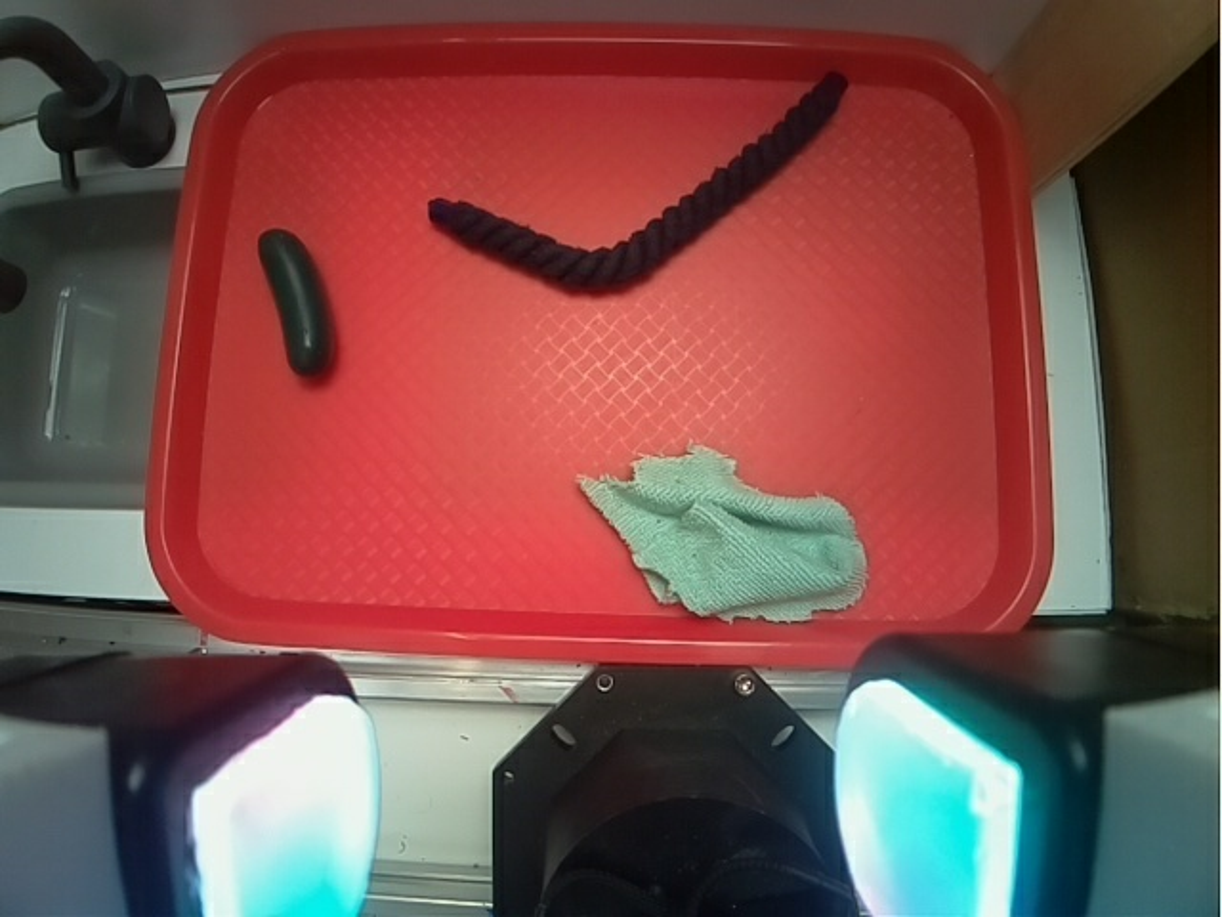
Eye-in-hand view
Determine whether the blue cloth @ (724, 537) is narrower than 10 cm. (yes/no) yes
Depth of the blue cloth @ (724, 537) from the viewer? about 25.9 cm
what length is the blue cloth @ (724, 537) about 12.8 cm
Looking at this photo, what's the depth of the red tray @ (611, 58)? about 29.0 cm
